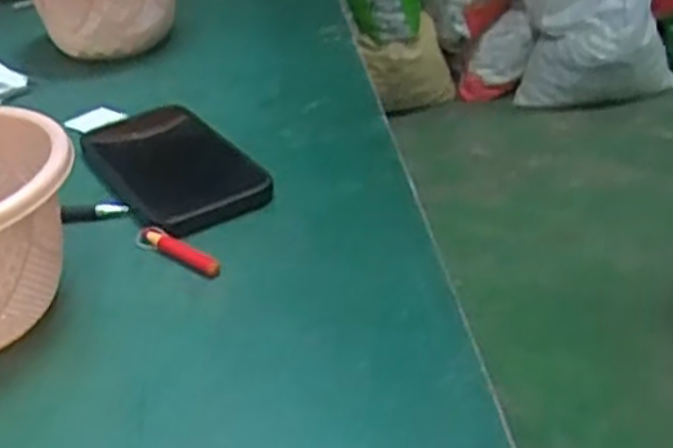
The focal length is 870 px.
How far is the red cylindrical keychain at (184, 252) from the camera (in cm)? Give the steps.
Edges: (140, 232), (220, 272)
Physical size ≈ 5.0 cm
Size in the image = √((220 - 140)² + (272 - 232)²) = 89 px
Depth = focal length · physical size / size in the image = 870 · 5.0 / 89 = 48.9 cm
